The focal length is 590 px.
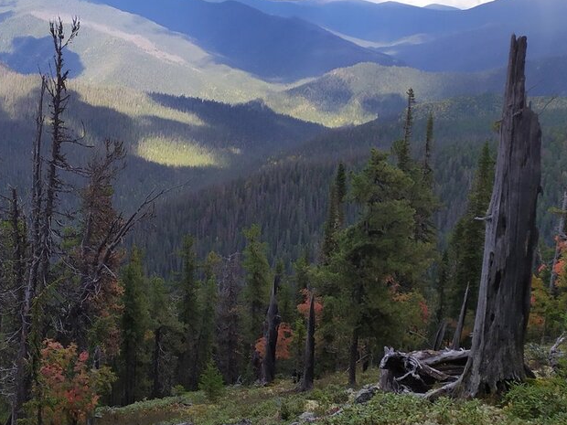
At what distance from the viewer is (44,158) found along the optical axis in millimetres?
18053

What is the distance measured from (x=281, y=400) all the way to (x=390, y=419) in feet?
31.9

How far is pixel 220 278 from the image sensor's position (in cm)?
6369

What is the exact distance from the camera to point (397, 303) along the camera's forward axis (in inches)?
1035

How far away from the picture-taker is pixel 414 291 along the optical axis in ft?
104

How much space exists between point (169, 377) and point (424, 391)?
48.3m

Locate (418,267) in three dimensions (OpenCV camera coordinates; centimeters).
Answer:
(588, 242, 2683)

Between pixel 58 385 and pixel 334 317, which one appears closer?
pixel 58 385

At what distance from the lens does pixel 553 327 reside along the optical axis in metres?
39.3

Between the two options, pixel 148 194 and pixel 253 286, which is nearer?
pixel 148 194

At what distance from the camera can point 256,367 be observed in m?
56.6

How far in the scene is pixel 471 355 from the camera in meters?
11.2

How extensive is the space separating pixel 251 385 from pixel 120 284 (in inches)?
501

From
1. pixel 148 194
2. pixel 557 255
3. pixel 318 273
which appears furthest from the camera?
pixel 557 255

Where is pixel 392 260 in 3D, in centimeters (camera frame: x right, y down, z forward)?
(457, 202, 2571)

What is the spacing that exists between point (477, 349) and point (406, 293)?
64.3 feet

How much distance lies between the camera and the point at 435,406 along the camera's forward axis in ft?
33.9

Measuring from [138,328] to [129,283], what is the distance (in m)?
3.99

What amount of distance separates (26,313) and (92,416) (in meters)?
17.5

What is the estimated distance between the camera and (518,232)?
10.6 meters

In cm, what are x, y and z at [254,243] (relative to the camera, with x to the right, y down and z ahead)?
(-269, 274, 5220)

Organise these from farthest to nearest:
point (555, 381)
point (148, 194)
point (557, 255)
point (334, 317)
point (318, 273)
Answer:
point (557, 255) → point (334, 317) → point (318, 273) → point (148, 194) → point (555, 381)

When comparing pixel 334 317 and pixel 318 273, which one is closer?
pixel 318 273
